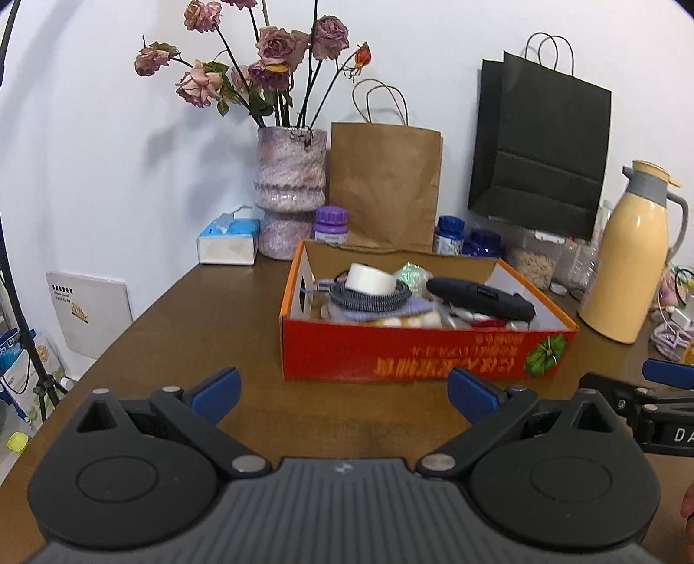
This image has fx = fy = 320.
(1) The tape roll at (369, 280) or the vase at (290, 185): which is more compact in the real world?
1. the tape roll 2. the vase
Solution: 1
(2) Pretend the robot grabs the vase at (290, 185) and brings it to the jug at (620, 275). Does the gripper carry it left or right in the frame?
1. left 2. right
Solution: 2
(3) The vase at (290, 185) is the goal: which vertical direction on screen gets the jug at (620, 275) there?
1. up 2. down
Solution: 1
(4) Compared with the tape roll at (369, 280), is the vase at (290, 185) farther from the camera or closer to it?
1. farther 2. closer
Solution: 1
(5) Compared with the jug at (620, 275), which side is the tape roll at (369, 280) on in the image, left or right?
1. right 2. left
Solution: 2
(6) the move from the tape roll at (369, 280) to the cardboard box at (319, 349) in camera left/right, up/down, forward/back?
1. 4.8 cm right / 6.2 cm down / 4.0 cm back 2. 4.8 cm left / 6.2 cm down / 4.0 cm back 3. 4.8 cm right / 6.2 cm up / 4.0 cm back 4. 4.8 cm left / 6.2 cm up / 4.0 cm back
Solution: 2
